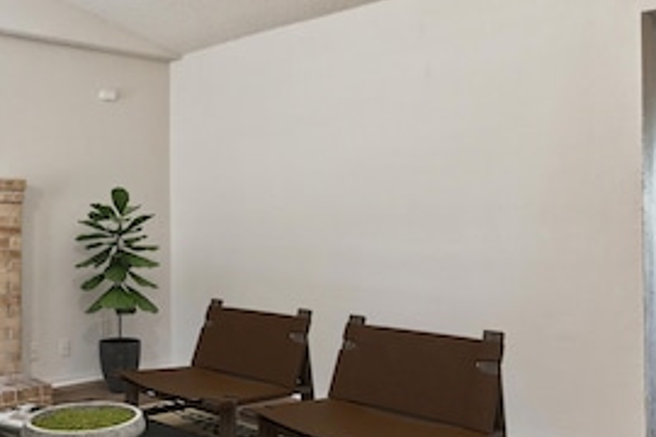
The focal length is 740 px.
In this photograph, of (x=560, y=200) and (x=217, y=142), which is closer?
(x=560, y=200)

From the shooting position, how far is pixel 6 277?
4.76 metres

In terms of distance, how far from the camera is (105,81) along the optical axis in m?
5.52

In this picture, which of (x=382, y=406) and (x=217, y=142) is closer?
(x=382, y=406)

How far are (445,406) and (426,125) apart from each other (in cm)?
179

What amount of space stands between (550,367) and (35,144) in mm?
3536

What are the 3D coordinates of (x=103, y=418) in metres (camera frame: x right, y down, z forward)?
(-0.85, 0.76, 2.70)

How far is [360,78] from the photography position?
4.92 meters

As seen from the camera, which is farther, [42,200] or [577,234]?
[42,200]

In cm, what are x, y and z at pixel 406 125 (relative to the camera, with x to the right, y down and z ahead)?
(43, -57, 472)

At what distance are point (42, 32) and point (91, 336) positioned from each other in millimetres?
2286

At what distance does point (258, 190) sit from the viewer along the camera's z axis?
5.47 metres

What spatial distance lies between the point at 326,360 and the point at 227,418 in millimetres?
1570

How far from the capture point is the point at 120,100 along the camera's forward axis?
18.5ft

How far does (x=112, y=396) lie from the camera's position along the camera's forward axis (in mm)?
5084

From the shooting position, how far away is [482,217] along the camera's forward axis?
4446 millimetres

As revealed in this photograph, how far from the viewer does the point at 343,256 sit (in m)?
5.02

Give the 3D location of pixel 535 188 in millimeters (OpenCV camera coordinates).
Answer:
(1029, -162, 4273)

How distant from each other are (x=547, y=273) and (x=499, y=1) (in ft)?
4.85

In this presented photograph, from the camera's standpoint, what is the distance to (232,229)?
5641 mm

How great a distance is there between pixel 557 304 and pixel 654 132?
96 cm
